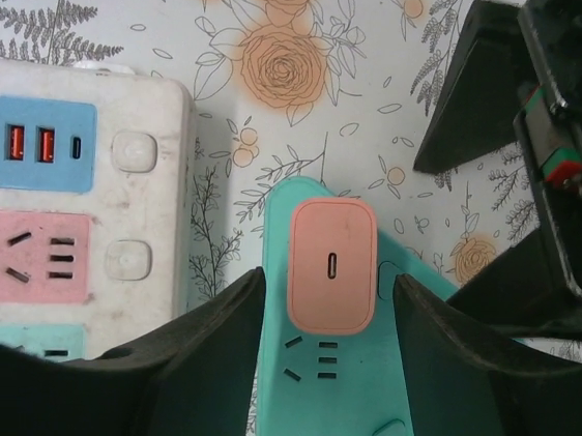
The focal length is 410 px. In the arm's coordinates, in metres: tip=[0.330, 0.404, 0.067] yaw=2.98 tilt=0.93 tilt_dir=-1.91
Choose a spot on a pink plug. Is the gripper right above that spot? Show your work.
Pink plug: at (331, 264)
Going straight down, the gripper lands at: (328, 281)
Gap right in the image ≈ -0.005 m
Gap up in the image ≈ 0.007 m
Image right, in the arm's axes = (cos(yaw), sin(yaw)) = (cos(2.98), sin(2.98)) = (-0.987, 0.161)
Image up, in the arm's axes = (-sin(yaw), cos(yaw)) = (-0.161, -0.987)
Move = gap right × image right + gap up × image up = -0.005 × (-0.987, 0.161) + 0.007 × (-0.161, -0.987) = (0.004, -0.008) m
Goal = tip + move = (0.330, 0.404) + (0.004, -0.008) = (0.334, 0.396) m
Distance to move = √(0.004² + (-0.008)²) = 0.009 m
Lined up (within 0.02 m)? 0.009 < 0.02, so yes
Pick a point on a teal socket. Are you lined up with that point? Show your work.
Teal socket: at (347, 423)
Going straight down, the gripper lands at: (328, 281)
Gap right in the image ≈ 0.012 m
Gap up in the image ≈ -0.060 m
Image right, in the arm's axes = (cos(yaw), sin(yaw)) = (cos(2.98), sin(2.98)) = (-0.987, 0.161)
Image up, in the arm's axes = (-sin(yaw), cos(yaw)) = (-0.161, -0.987)
Move = gap right × image right + gap up × image up = 0.012 × (-0.987, 0.161) + (-0.060) × (-0.161, -0.987) = (-0.002, 0.061) m
Goal = tip + move = (0.330, 0.404) + (-0.002, 0.061) = (0.328, 0.465) m
Distance to move = √((-0.002)² + 0.061²) = 0.061 m
Lined up (within 0.02 m)? 0.061 ≥ 0.02, so no
